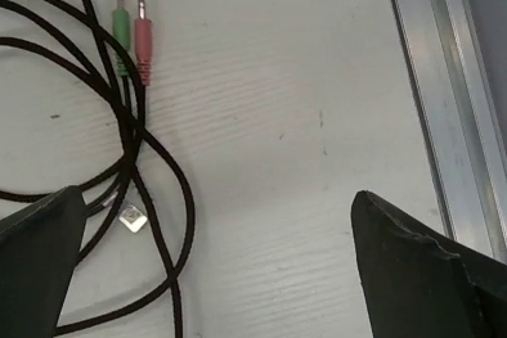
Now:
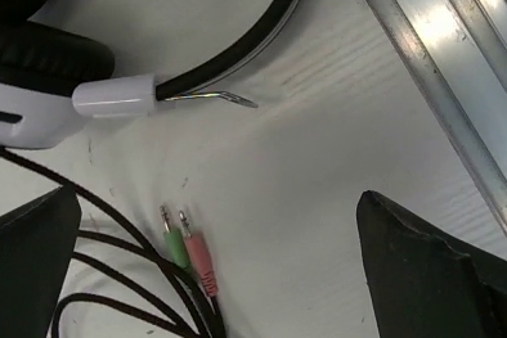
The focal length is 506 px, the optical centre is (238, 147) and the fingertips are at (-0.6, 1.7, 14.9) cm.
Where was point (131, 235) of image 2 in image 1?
out of view
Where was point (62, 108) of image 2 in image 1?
out of view
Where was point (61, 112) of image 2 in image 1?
out of view
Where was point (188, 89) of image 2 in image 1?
out of view
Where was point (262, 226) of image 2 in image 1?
[214, 31]
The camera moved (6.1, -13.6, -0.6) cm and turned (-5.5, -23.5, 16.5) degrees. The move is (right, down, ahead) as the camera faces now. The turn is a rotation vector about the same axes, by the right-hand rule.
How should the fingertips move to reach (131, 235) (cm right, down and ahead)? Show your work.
In image 1: out of view, so can't triangulate
Depth ~ 27.9 cm
Right of the camera = (x - centre x) * depth / focal length = (131 - 238) * 27.9 / 506 = -5.9 cm
Down from the camera = (y - centre y) * depth / focal length = (235 - 147) * 27.9 / 506 = 4.9 cm
From the fingertips = (right, down, depth) - fingertips = (-5.9, 4.9, 27.9) - (-0.6, 1.7, 14.9) = (-5.3, 3.2, 13.0) cm
Would the fingertips close on that exact spot? no
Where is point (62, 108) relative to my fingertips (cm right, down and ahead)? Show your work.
In image 1: out of view, so can't triangulate
Depth ~ 21.1 cm
Right of the camera = (x - centre x) * depth / focal length = (62 - 238) * 21.1 / 506 = -7.3 cm
Down from the camera = (y - centre y) * depth / focal length = (108 - 147) * 21.1 / 506 = -1.6 cm
From the fingertips = (right, down, depth) - fingertips = (-7.3, -1.6, 21.1) - (-0.6, 1.7, 14.9) = (-6.7, -3.3, 6.2) cm
Would the fingertips close on that exact spot? no
